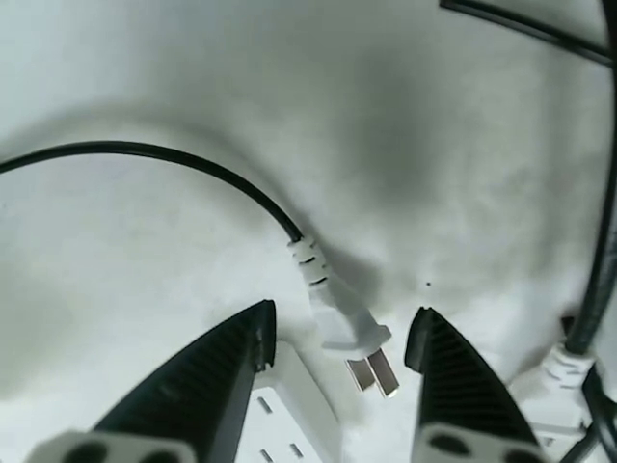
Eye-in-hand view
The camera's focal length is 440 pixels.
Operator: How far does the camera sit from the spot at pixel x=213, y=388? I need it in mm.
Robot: About 89 mm
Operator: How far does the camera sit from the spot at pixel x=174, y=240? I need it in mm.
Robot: About 140 mm
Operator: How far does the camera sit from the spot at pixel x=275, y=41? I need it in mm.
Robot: About 101 mm
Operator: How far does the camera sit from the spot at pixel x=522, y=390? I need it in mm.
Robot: About 129 mm
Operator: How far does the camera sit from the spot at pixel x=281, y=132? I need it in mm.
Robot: About 113 mm
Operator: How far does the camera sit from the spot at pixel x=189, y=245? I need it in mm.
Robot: About 140 mm
